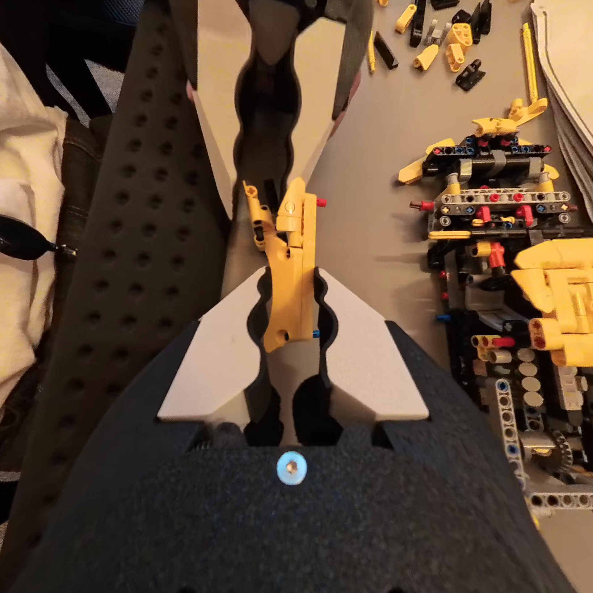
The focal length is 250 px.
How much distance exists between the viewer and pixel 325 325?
0.350ft

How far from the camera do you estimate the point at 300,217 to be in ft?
0.464

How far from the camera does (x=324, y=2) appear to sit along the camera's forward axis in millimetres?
123

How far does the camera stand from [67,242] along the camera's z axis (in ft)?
0.682

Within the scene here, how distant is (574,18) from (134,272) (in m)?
0.436

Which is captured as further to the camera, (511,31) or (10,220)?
(511,31)

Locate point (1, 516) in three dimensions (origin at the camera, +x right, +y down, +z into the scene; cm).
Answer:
(-34.3, 25.6, 28.9)

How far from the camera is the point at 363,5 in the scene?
12.2cm

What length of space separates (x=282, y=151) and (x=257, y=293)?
0.504ft

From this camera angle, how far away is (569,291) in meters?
0.121

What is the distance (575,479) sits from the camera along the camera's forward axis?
0.466 ft

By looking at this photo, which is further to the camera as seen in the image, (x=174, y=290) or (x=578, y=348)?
(x=174, y=290)

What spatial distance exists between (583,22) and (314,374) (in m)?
0.394

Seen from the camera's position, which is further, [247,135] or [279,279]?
[247,135]

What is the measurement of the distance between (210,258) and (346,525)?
0.537 feet

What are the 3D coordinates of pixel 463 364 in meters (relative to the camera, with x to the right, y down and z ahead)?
(0.111, 0.045, 0.166)

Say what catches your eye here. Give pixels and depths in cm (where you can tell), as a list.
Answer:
- blue pin [316, 333]
- red pin [321, 202]: 15.0 cm
- longer yellow panel assembly [292, 288]: 14.2 cm

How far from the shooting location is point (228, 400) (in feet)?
0.218
